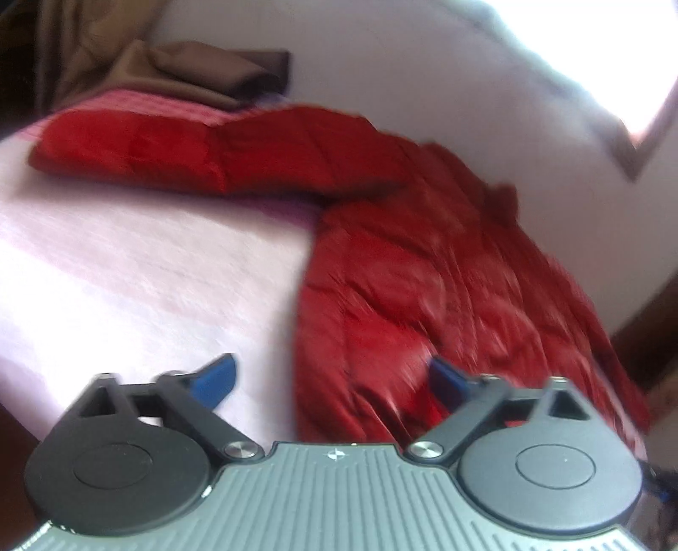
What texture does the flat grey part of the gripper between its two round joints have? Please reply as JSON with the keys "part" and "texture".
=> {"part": "flat grey part of the gripper", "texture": "ridged"}
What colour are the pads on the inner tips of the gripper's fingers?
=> The pads on the gripper's fingertips are blue.
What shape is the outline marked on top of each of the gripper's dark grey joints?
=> The outline on each joint is round.
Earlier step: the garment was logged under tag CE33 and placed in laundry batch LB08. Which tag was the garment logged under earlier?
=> Tag CE33
How far away from the viewer does the spot at [126, 271] sit? In inches, please.
=> 6.3
